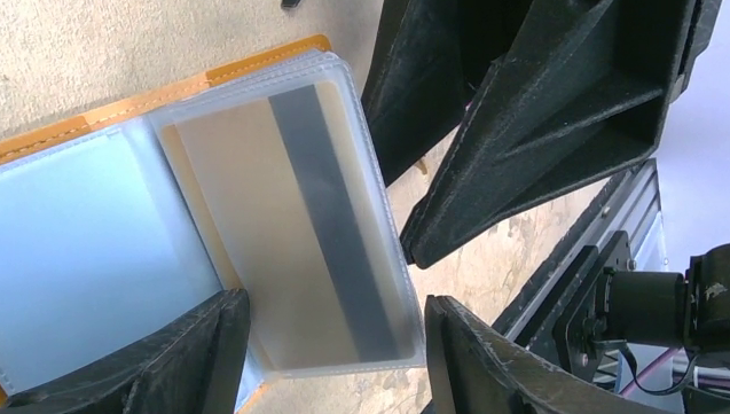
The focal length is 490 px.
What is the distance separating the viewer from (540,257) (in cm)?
36.6

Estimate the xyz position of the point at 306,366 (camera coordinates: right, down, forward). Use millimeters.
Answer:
(-19, 51, 155)

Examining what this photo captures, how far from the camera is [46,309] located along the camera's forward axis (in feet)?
0.38

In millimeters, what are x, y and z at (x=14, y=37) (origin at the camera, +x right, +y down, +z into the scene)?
(-86, -42, 120)

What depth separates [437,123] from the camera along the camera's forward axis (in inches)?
6.64

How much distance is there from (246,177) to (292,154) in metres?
0.02

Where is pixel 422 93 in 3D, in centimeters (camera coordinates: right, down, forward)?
(1.8, -3.6, 15.8)

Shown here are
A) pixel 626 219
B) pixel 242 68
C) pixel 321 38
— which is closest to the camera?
pixel 242 68

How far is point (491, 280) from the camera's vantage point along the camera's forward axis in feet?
1.00

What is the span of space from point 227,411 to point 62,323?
4.5 cm

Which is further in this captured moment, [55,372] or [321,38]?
[321,38]

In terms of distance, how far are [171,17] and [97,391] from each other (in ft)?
0.39

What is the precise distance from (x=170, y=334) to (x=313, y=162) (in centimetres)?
5.4

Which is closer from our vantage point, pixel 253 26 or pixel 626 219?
pixel 253 26

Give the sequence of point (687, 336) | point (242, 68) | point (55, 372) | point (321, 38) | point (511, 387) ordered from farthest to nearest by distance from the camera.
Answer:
point (687, 336)
point (321, 38)
point (242, 68)
point (55, 372)
point (511, 387)

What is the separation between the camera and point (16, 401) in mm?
69

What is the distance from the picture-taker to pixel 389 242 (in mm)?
135

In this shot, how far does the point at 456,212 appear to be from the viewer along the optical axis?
135 millimetres

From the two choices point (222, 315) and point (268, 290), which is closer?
point (222, 315)

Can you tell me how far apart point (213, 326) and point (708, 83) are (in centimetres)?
66.1

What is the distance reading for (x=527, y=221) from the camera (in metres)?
0.35

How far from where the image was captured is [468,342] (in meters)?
0.10

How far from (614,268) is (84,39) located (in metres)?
0.44
